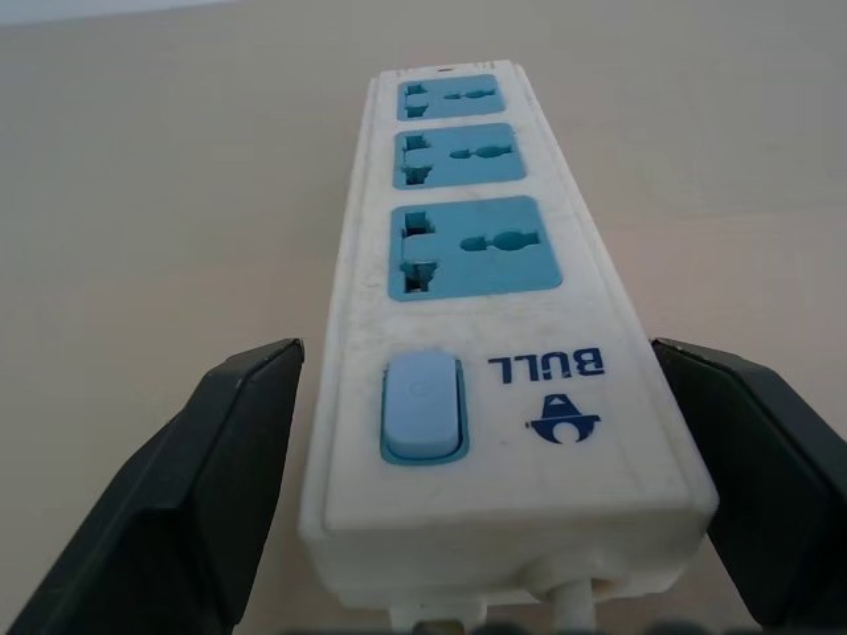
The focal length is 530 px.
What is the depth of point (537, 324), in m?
0.086
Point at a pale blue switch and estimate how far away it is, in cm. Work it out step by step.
Location: (421, 420)
Edges: (384, 406), (459, 406)
Apparent size = 459 - 384 = 75 px
Real size ≈ 1.1 cm
Distance = focal length * real size / apparent size = 530 * 1.1 / 75 = 7.8 cm
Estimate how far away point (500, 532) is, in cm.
6.9
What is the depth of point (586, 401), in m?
0.076
